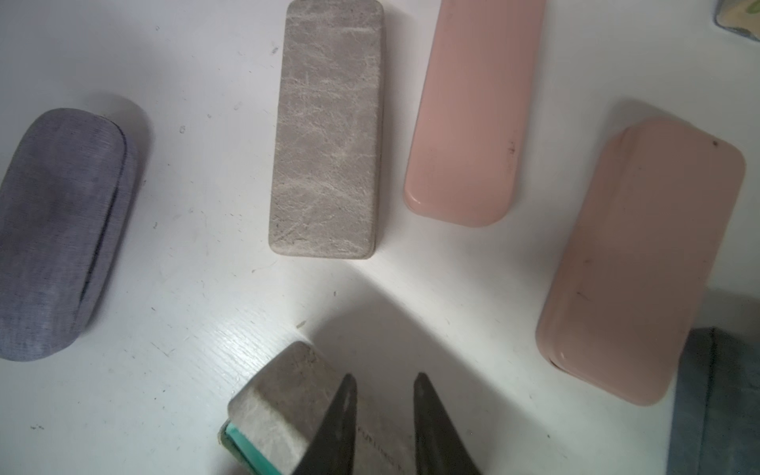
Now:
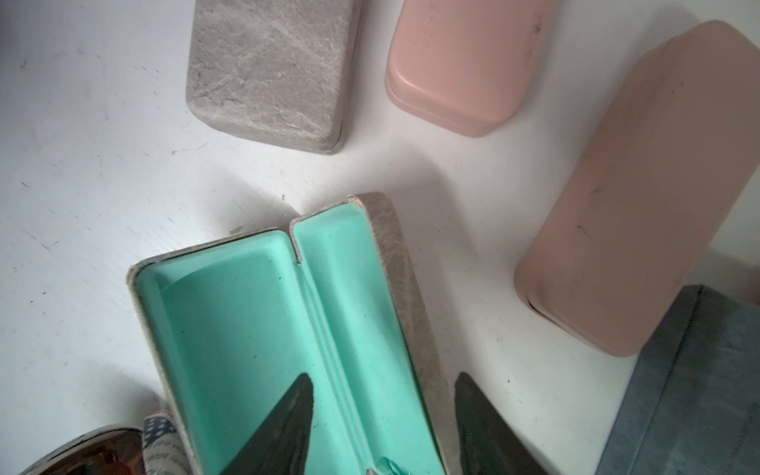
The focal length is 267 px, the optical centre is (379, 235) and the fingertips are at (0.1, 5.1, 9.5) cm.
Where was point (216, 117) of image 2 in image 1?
[290, 252]
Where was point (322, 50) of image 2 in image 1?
[358, 195]
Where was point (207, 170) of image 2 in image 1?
[277, 280]
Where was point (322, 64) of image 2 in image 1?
[358, 205]
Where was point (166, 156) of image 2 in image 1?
[248, 274]
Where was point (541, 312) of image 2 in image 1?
[563, 369]
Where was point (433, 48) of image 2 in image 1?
[436, 176]
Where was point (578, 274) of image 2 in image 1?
[588, 334]
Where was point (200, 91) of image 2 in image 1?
[278, 236]
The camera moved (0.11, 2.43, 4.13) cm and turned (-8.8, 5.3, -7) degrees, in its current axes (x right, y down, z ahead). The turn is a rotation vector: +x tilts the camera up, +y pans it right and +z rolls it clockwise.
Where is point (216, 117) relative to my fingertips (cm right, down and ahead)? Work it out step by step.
In image 1: (290, 252)
Lens distortion: small, but non-square pixels can throw off triangulation
Depth by eye ≈ 11.4 cm
Right of the camera ≈ -7.0 cm
Down from the camera ≈ -4.7 cm
From the fingertips = (right, down, depth) - fingertips = (-7.0, -4.7, 11.4) - (0.1, 5.1, 9.5) = (-7.1, -9.8, 1.9) cm
Between the fingers? no
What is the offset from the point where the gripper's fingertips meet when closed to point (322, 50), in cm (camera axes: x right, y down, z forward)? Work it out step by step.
In image 1: (358, 195)
Lens distortion: small, but non-square pixels can throw off triangulation
Depth by eye ≈ 11.4 cm
Right of the camera ≈ -2.5 cm
Down from the camera ≈ -7.4 cm
From the fingertips = (right, down, depth) - fingertips = (-2.5, -7.4, 11.4) - (0.1, 5.1, 9.5) = (-2.6, -12.5, 1.9) cm
Between the fingers? no
